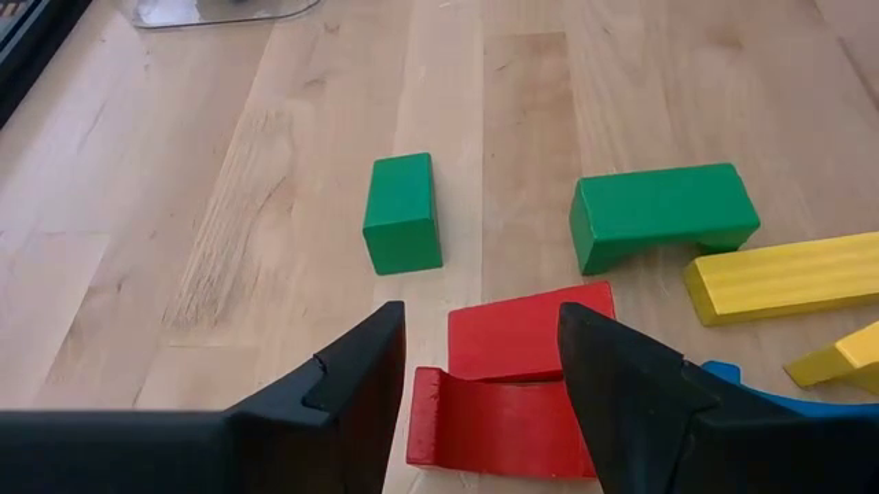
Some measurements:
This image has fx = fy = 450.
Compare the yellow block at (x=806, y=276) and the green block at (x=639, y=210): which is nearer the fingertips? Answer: The green block
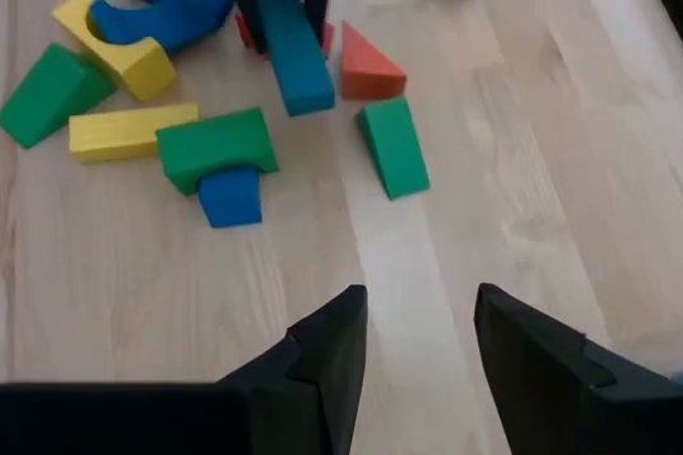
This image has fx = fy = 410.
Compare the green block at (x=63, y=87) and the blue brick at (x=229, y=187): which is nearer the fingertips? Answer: The blue brick
